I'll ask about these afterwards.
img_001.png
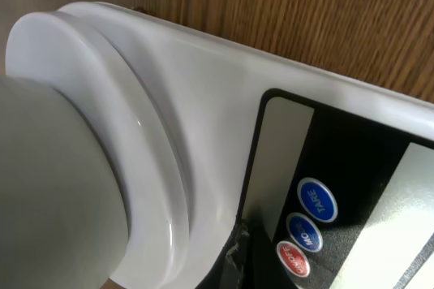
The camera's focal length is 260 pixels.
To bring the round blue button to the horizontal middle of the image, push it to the left.
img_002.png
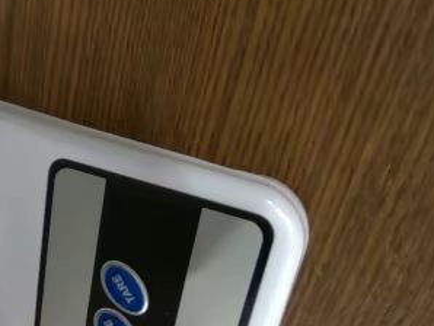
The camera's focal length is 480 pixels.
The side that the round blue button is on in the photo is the left.
